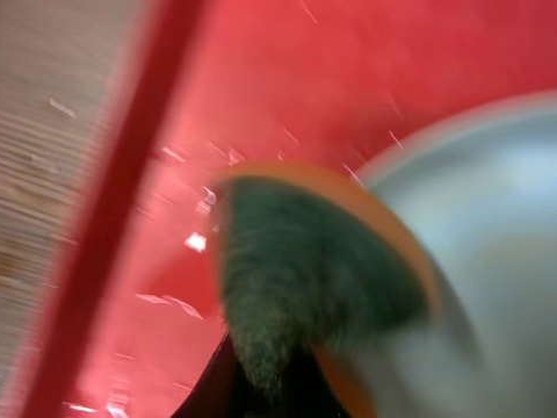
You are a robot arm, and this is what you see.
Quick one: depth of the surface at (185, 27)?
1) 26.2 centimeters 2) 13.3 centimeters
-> 2)
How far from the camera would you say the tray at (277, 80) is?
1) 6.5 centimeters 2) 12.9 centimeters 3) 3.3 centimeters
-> 2)
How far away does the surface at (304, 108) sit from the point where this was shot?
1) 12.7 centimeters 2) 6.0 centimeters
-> 1)
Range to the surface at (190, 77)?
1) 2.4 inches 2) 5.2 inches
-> 2)
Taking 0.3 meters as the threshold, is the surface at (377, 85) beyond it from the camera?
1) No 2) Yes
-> 1)
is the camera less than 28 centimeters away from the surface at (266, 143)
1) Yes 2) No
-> 1)
